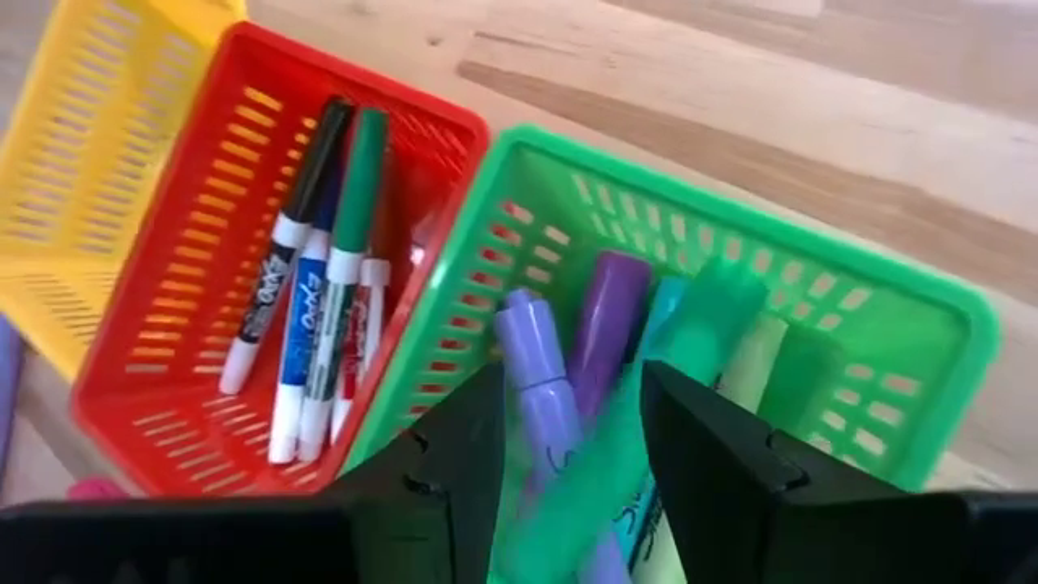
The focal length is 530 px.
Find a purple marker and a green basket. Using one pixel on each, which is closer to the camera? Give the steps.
Purple marker: pixel (618, 286), depth ≈ 14.7 cm
Green basket: pixel (892, 338), depth ≈ 11.0 cm
Depths: 11.0 < 14.7
Closer: green basket
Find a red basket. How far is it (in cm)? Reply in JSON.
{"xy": [182, 435], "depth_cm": 19.3}
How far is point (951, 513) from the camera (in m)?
0.037
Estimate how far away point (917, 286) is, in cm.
9.8
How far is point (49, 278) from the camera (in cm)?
23.9
